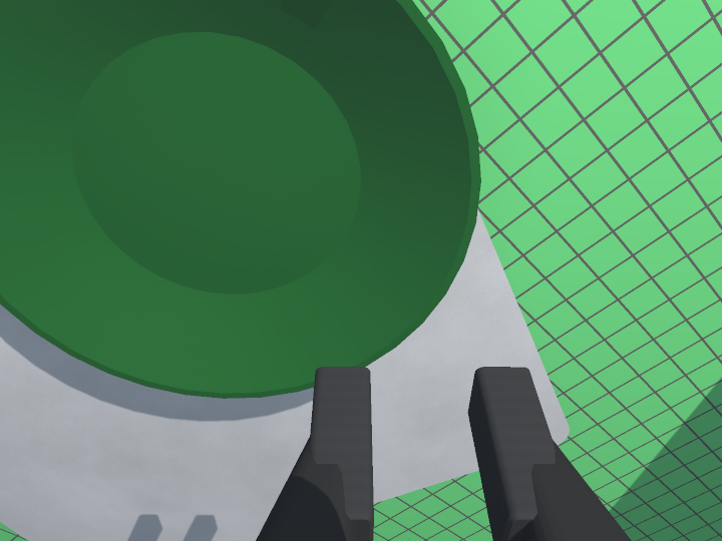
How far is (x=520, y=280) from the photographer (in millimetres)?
233

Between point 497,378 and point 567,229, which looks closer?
point 497,378

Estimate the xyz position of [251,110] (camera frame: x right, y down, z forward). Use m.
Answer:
(-0.035, -0.051, 0.185)

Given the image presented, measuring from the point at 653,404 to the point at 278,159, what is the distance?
21.3 cm

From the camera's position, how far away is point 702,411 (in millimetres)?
280

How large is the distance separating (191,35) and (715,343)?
0.807 feet

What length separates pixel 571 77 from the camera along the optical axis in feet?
0.615

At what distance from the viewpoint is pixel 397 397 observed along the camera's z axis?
0.267 metres

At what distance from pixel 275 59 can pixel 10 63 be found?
0.075 m

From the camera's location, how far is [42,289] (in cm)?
20.5

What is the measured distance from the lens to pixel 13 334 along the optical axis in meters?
0.239

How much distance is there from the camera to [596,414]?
279mm

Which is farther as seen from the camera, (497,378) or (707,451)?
(707,451)

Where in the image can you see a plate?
(230, 184)

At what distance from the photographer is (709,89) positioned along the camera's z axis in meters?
0.191

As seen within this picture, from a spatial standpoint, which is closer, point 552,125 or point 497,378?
point 497,378

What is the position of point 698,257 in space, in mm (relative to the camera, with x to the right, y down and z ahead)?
(134, -5, 229)
